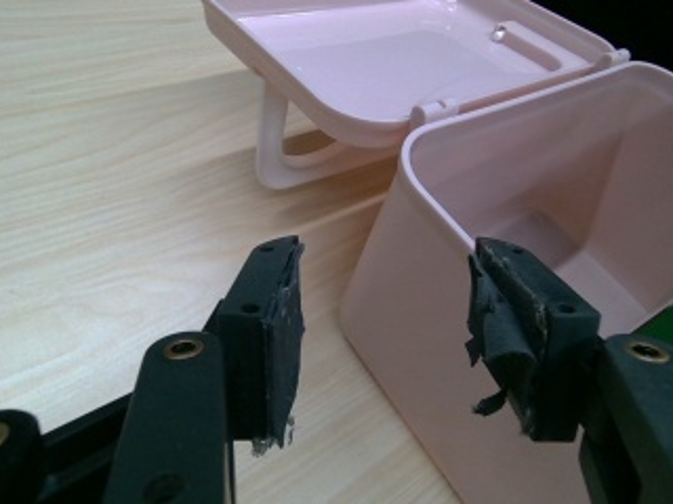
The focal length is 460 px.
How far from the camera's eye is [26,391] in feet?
0.68

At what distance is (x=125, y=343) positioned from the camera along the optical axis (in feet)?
0.75

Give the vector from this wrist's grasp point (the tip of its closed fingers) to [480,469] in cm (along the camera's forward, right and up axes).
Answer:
(8.0, 4.8, -8.7)

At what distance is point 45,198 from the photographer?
26.5 centimetres

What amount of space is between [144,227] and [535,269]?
0.774 ft

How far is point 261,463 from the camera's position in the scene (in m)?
0.21

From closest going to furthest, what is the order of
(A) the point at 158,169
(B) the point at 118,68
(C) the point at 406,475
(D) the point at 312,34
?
(C) the point at 406,475 < (D) the point at 312,34 < (A) the point at 158,169 < (B) the point at 118,68

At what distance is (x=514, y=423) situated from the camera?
0.16m

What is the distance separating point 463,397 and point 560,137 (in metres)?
0.17

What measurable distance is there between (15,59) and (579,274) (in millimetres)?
429

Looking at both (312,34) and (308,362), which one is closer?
(308,362)

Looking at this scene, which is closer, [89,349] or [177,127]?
[89,349]

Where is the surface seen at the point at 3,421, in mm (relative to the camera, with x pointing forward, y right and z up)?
(59, -42, -22)

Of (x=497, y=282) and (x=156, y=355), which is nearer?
(x=156, y=355)

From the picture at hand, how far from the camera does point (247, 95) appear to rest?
0.36 meters

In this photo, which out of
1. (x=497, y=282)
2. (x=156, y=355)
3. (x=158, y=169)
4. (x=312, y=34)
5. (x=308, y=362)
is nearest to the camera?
(x=156, y=355)

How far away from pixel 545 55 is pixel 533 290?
269 millimetres

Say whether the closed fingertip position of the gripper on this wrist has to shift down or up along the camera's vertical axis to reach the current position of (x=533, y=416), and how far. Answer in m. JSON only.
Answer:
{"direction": "down", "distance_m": 0.022}

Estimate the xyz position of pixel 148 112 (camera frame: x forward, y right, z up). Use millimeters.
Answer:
(323, -133, 99)

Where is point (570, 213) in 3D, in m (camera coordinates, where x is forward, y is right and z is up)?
(0.333, 0.174, 0.029)

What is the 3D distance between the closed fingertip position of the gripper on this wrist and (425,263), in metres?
0.06

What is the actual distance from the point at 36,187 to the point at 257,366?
10.11 inches

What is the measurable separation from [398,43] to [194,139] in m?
0.15

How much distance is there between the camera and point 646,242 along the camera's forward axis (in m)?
0.30

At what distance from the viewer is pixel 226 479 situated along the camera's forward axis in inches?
1.98

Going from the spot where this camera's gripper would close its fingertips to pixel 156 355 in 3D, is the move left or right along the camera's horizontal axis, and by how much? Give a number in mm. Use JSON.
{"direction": "left", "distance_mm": 40}

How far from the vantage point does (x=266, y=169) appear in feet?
0.88
